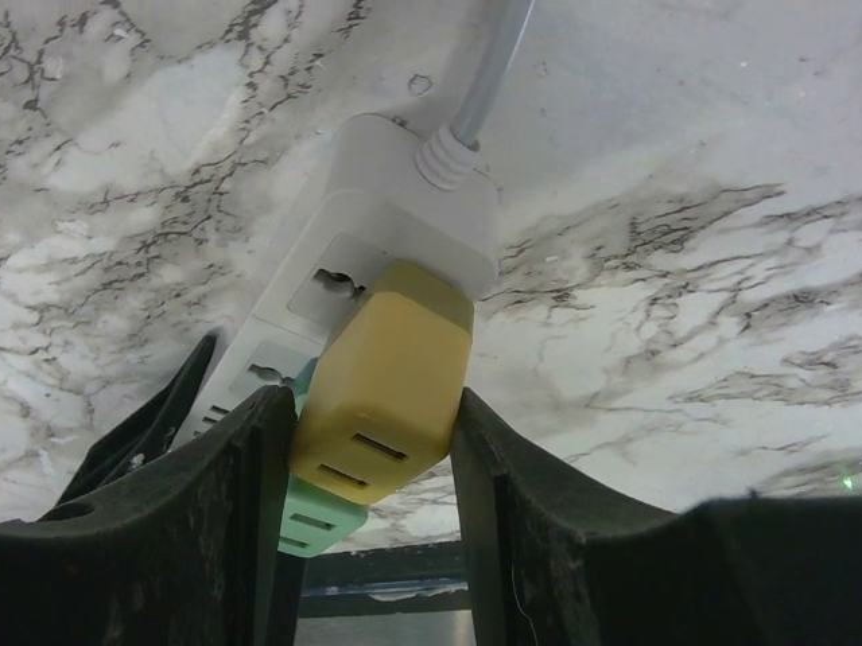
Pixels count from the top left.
* **gap fingertips the yellow plug seen at column 379, row 413:** 0.027 metres
